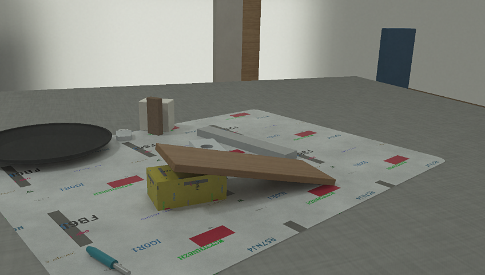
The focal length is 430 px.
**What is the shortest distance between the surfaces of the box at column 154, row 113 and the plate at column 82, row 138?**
6.3 centimetres

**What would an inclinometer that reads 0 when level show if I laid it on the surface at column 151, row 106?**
90 degrees

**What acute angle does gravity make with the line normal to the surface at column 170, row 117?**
90 degrees

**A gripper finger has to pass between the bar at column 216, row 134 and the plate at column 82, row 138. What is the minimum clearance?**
12.7 centimetres

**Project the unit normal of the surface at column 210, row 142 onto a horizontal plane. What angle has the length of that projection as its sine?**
2 degrees

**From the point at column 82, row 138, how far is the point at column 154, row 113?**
11.0 centimetres

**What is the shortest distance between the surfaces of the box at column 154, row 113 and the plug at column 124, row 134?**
2.5 centimetres

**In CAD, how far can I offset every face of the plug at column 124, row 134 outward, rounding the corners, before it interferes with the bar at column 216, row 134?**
9.7 centimetres

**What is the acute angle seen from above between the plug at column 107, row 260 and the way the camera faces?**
52 degrees

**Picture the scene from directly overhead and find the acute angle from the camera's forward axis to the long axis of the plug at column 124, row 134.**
17 degrees

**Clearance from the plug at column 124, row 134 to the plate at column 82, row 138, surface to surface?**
1.1 centimetres

